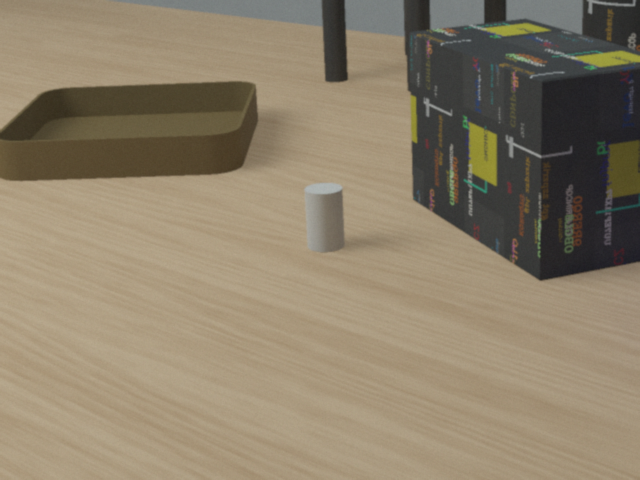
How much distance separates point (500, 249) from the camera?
0.561 meters

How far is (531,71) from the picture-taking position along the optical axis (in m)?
0.519

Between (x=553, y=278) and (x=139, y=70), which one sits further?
(x=139, y=70)

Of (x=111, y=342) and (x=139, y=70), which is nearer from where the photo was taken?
(x=111, y=342)

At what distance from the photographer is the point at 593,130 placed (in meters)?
0.519

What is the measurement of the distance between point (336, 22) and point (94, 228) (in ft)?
1.085

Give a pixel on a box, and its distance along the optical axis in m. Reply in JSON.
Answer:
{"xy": [529, 142], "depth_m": 0.521}

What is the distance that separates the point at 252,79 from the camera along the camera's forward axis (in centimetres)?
93.3

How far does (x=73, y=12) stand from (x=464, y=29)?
0.733 m

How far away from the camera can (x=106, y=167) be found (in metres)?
0.705

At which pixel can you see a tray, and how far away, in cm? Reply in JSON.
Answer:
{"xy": [131, 120], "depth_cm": 81.9}

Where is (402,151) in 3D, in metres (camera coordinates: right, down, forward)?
(0.047, -0.050, 0.731)

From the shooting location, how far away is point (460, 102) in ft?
1.886

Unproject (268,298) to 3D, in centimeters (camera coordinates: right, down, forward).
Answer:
(-2.1, 2.4, 52.9)

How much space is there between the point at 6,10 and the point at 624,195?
0.909 meters

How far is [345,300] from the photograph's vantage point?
52.3 centimetres

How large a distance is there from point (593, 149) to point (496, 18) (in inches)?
16.88

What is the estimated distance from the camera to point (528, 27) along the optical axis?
611mm

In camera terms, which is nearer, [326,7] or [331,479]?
[331,479]
